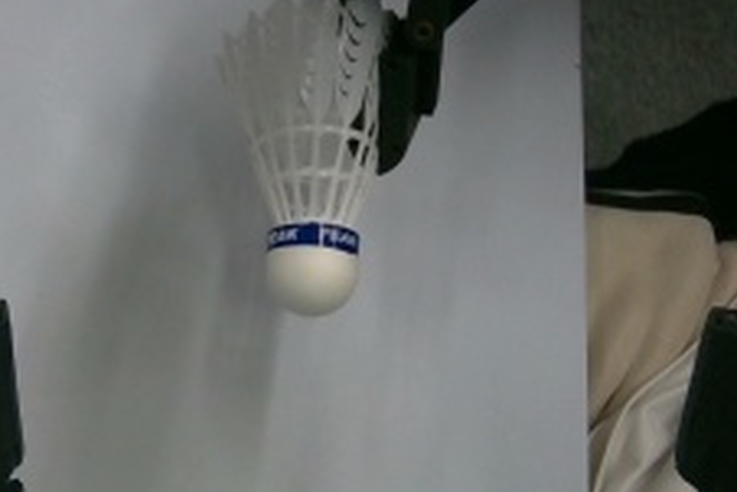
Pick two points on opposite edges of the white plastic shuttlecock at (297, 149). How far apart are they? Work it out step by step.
Real size ≈ 3.6 cm
Edge pixels: (248, 147), (375, 154)
Apparent size = √((375 − 248)² + (154 − 147)²) = 127 px
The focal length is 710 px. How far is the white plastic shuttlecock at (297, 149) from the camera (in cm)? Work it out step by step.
Depth = focal length × real size ÷ apparent size = 710 × 3.6 ÷ 127 = 20.1 cm
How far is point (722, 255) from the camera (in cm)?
35.0
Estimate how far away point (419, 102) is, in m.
0.203
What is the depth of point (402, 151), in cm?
20.7
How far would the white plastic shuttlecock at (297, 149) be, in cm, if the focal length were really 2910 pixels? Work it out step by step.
Depth = focal length × real size ÷ apparent size = 2910 × 3.6 ÷ 127 = 82.5 cm
